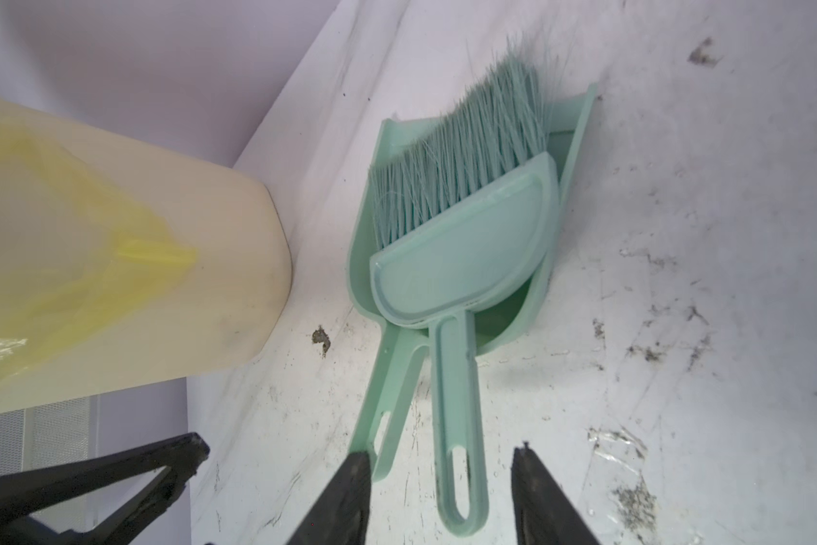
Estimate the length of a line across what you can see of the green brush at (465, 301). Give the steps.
Real span ≈ 19.4 cm
Opposite edges: (462, 99), (469, 534)
Span in pixels = √((469 - 462)² + (534 - 99)²) = 435 px
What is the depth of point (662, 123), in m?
0.132
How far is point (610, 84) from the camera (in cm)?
14.5
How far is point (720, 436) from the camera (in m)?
0.117
